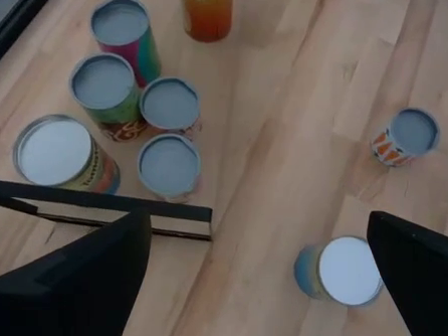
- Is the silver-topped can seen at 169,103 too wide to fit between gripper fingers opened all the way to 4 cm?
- yes
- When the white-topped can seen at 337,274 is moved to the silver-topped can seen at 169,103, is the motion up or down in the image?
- up
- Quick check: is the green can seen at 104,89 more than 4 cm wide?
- yes
